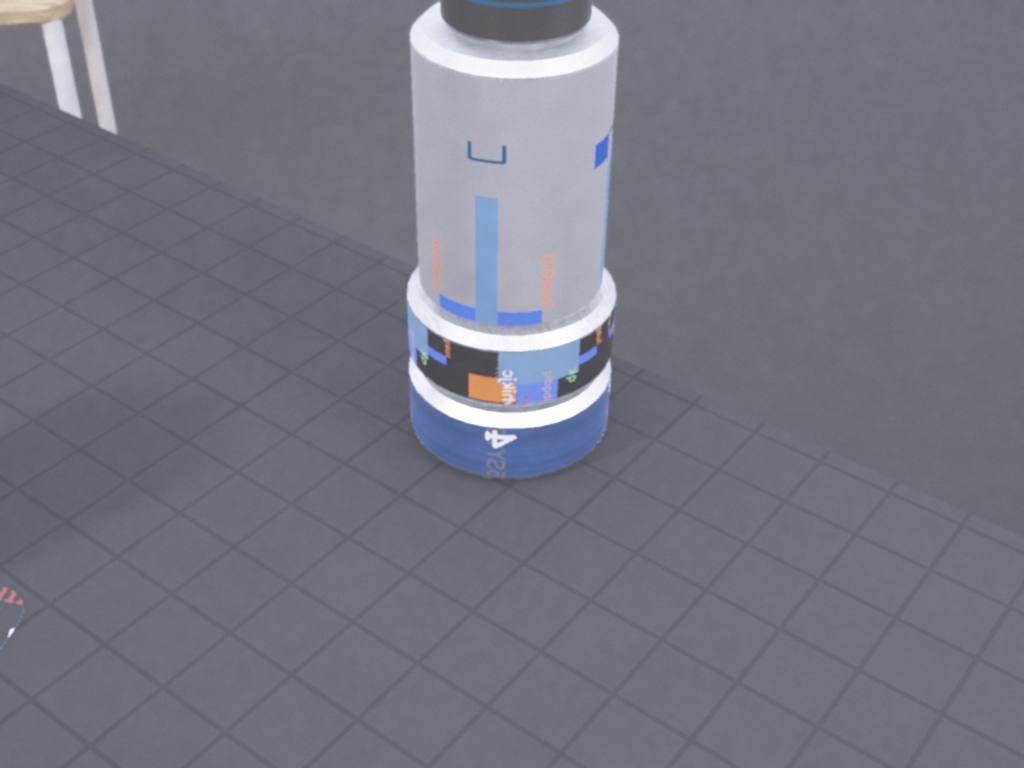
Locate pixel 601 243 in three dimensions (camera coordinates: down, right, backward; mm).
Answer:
(-54, 34, -506)

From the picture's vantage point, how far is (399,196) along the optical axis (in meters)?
2.368

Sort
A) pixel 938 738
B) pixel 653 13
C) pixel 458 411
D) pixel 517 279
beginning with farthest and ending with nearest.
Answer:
pixel 653 13, pixel 458 411, pixel 517 279, pixel 938 738

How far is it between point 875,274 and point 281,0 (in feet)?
5.335

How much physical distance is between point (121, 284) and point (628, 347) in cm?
140.7

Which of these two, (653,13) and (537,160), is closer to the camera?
(537,160)

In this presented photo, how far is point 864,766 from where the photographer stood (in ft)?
1.425

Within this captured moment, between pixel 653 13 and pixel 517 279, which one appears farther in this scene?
pixel 653 13

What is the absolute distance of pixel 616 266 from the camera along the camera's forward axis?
2193 millimetres

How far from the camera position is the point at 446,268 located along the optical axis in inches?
19.53

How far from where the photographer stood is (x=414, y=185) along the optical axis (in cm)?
240.1

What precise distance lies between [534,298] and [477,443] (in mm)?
70

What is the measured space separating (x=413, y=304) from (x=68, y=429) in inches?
6.49

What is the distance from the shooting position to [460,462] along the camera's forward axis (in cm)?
54.0

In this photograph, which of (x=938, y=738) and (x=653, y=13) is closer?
(x=938, y=738)

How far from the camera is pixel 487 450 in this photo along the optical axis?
0.530 m

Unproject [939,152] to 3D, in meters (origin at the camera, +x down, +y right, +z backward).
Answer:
(-0.445, 0.821, -2.528)

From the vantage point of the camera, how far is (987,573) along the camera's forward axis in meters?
0.505

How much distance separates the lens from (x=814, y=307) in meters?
2.104

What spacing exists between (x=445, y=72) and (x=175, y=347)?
23.2cm

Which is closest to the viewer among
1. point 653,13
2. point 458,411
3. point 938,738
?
point 938,738

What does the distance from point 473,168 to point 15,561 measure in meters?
0.231

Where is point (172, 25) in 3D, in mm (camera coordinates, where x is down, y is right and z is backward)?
(-808, -765, -2964)
